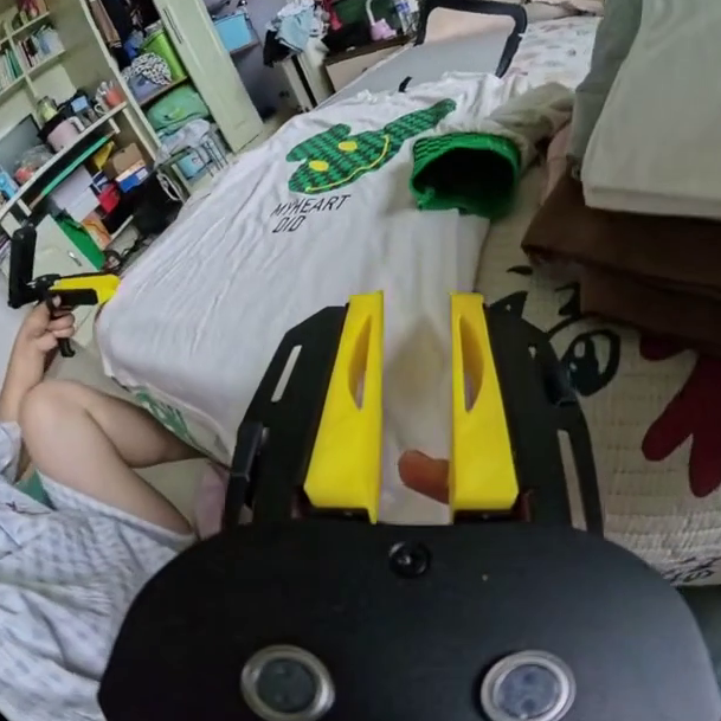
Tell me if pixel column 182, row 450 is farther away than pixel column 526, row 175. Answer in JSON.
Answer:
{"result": true}
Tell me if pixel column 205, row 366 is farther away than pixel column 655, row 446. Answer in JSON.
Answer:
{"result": true}
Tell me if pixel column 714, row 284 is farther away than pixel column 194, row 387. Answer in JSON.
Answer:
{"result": false}
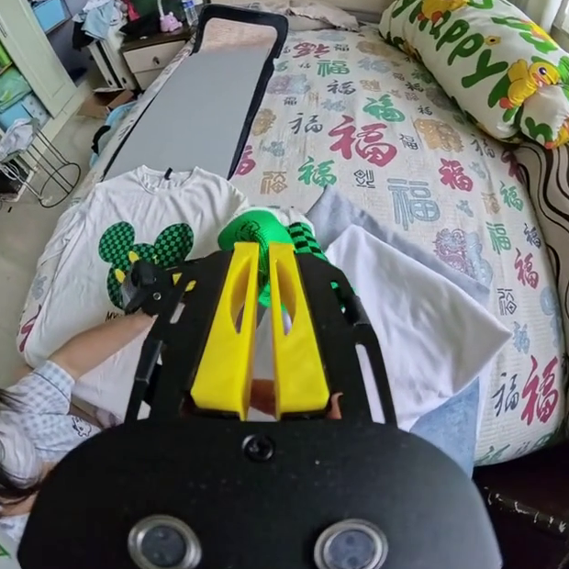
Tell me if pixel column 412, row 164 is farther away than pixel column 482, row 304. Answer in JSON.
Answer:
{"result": true}
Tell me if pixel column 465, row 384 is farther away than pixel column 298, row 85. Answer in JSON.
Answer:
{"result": false}
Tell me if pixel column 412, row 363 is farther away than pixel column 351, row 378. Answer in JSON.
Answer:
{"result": true}
